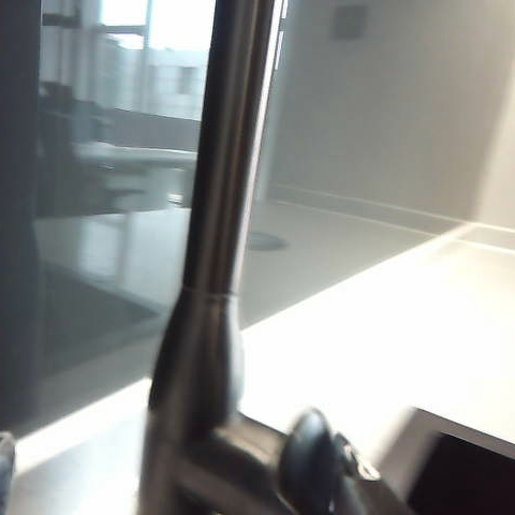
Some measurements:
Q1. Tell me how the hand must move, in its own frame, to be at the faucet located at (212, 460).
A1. Right 7mm, then down 71mm, then forward 55mm

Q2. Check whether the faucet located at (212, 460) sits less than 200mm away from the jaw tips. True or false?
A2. True

